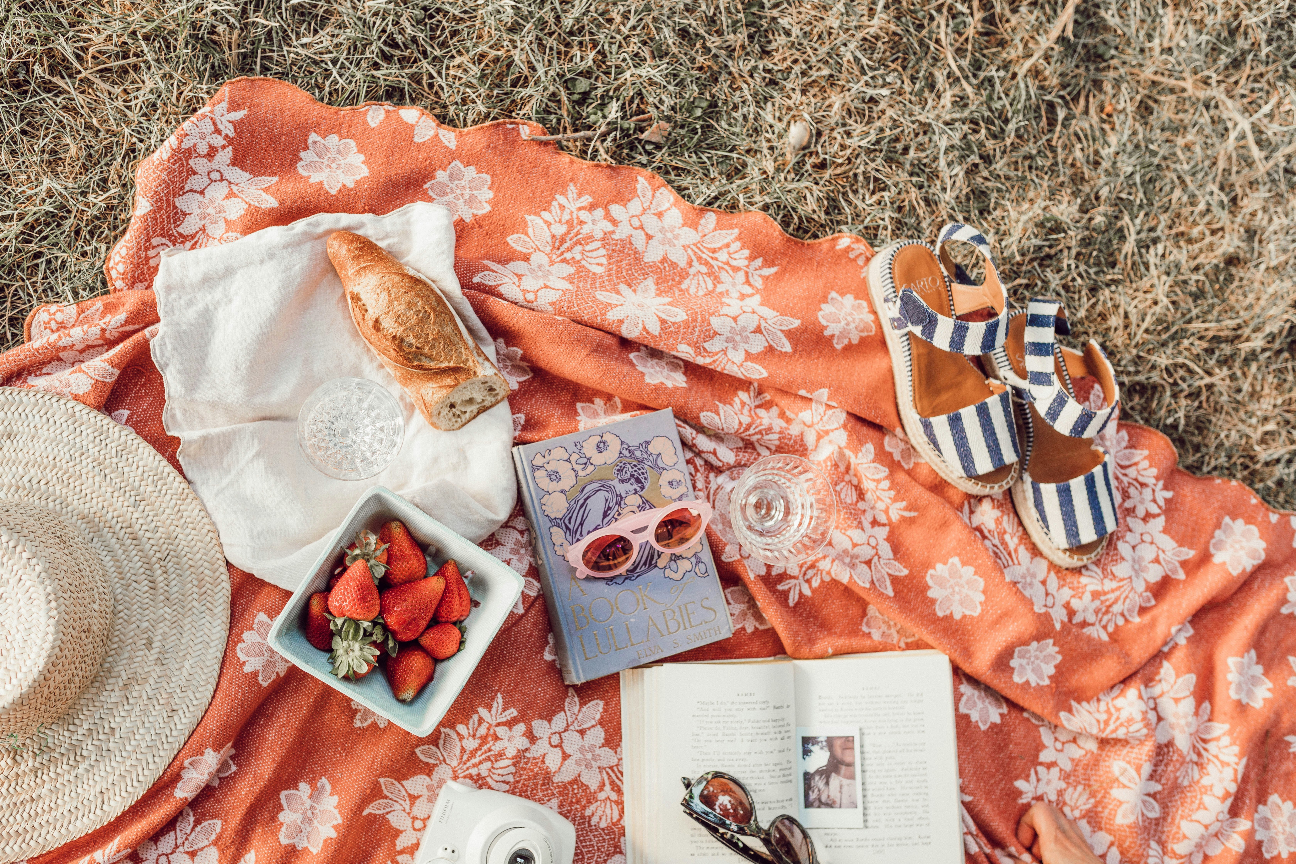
the square mint green bowl observed depth:
31.3 in
depth to the white linen napkin:
33.4 in
the blue and white striped sandal seen at <944, 364> distance from viewpoint:
37.9 in
farthest of point <1014, 621> and point <168, 632>:
Point <1014, 621>
the lavender hardcover book seen at <653, 577> range from camera:
34.9 in
the crusty baguette depth estimate:
32.0 in
measured depth of point <805, 422>:
36.8 in
line length the lavender hardcover book seen at <653, 577> to the square mint green bowl seen at <440, 548>:
8.0 in
